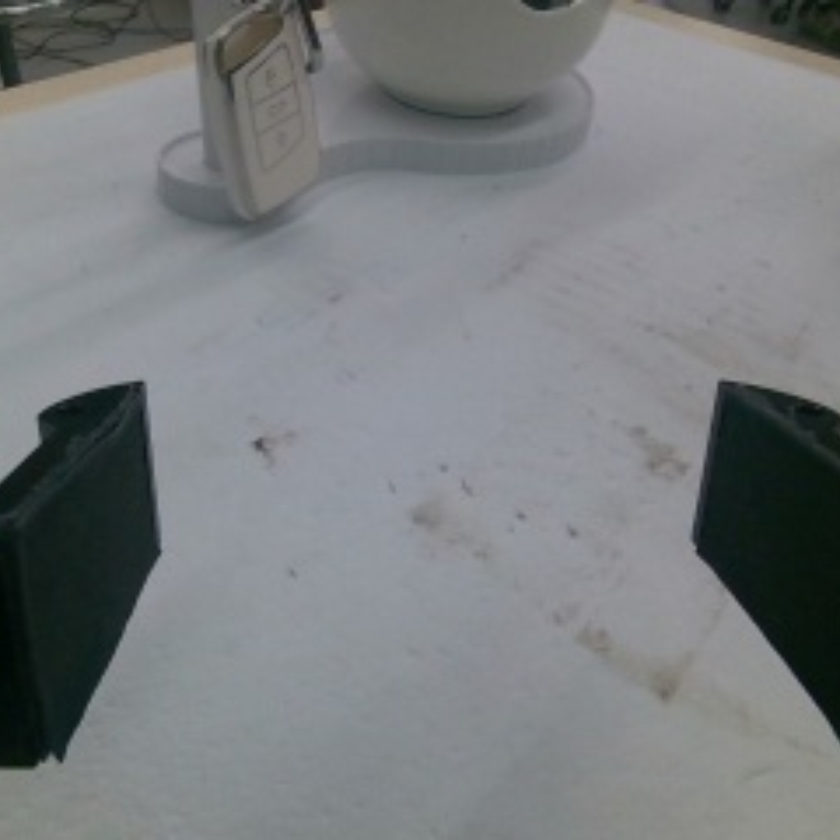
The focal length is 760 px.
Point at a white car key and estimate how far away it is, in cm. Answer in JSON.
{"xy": [260, 54], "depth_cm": 26.9}
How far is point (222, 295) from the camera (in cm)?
27.0
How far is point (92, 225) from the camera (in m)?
0.298
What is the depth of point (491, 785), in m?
0.155
